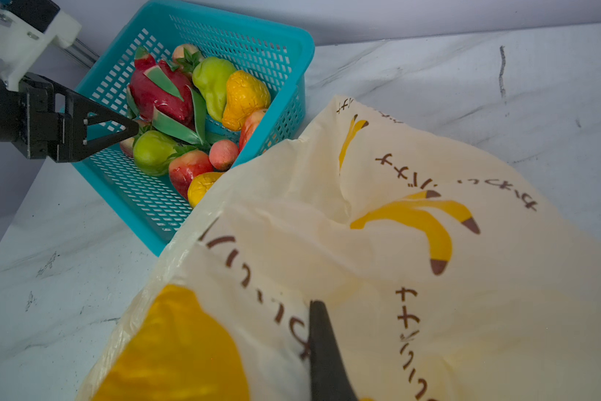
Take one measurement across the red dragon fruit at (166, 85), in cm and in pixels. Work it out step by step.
Physical span ≈ 8.3 cm
Opposite edges: (130, 82), (189, 88)
Span in the image = √((189 - 130)² + (88 - 82)²) = 59 px
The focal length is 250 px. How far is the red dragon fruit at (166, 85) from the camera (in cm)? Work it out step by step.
Depth = focal length × physical span / span in the image = 250 × 8.3 / 59 = 35.2 cm
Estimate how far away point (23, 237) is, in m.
0.466
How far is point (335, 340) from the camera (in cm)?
7.1
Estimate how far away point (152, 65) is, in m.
0.368
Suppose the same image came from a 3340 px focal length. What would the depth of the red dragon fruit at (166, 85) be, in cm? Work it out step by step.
Depth = focal length × physical span / span in the image = 3340 × 8.3 / 59 = 469.9 cm
